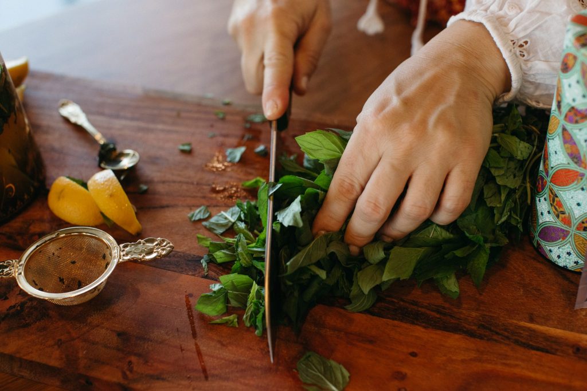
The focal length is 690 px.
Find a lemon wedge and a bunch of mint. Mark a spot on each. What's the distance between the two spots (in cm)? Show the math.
Lemon wedge: at (113, 200), depth: about 56.1 cm
Bunch of mint: at (377, 257), depth: about 50.7 cm
Gap across the image: about 21.2 cm
Depth gap = 56.1 - 50.7 = 5.4 cm
Distance = sqrt(gap across the image^2 + depth gap^2) = sqrt(21.2^2 + 5.4^2) = 21.9 cm
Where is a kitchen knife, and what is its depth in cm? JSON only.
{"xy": [269, 259], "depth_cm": 48.7}
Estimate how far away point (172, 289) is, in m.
0.53
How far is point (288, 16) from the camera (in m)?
0.68
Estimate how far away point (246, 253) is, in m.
0.52
